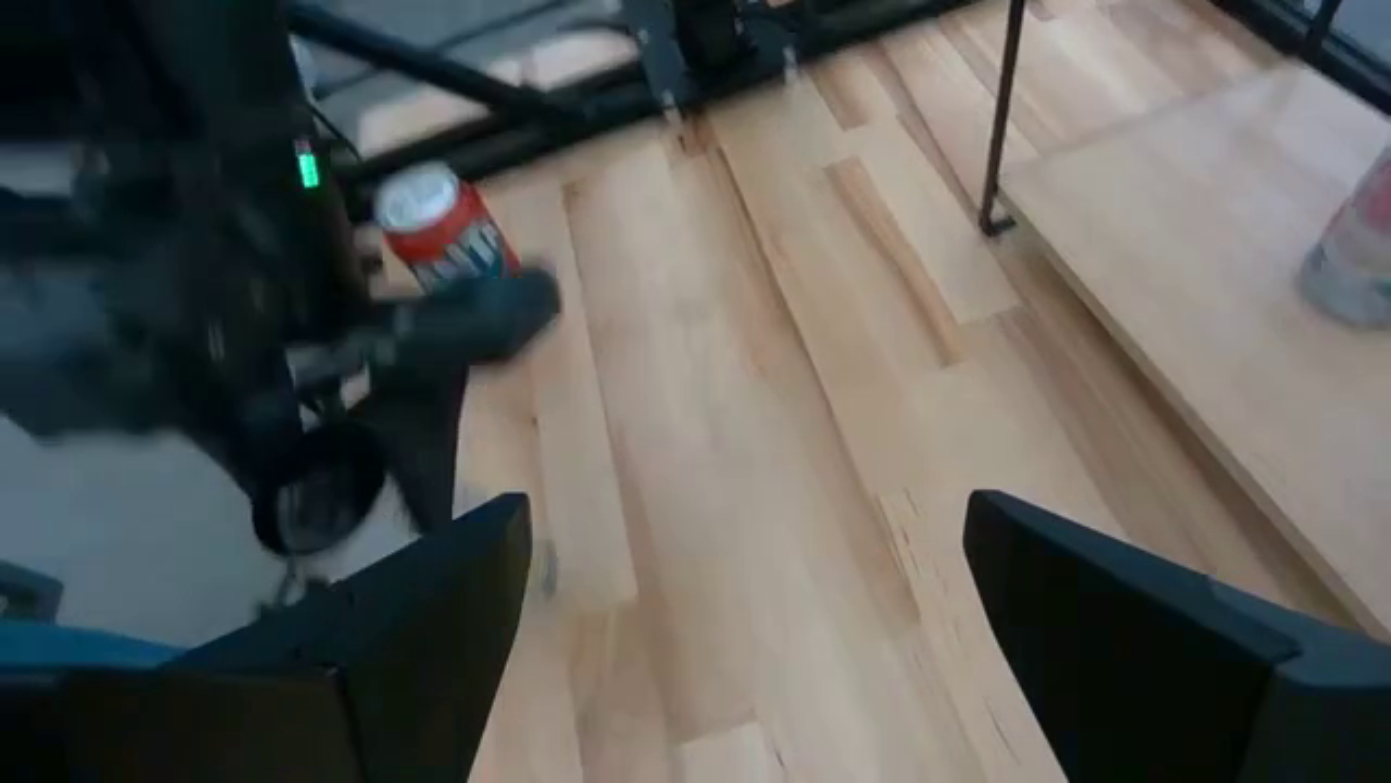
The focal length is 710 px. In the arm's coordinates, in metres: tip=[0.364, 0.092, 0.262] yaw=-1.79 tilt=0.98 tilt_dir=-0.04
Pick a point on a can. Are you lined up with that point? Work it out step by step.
Can: pixel (446, 240)
Spot straight below the gripper: (861, 754)
Offset right in the picture ≈ -0.207 m
Offset up in the picture ≈ 0.273 m
Picture right, in the arm's axes = (cos(yaw), sin(yaw)) = (cos(-1.79), sin(-1.79)) = (-0.217, -0.976)
Picture up, in the arm's axes = (-sin(yaw), cos(yaw)) = (0.976, -0.217)
Move = offset right × picture right + offset up × picture up = -0.207 × (-0.217, -0.976) + 0.273 × (0.976, -0.217) = (0.311, 0.143) m
Target = tip + move = (0.364, 0.092) + (0.311, 0.143) = (0.675, 0.235) m
Length of the move = √(0.311² + 0.143²) = 0.342 m
Lined up (within 0.02 m)? 0.342 ≥ 0.02, so no
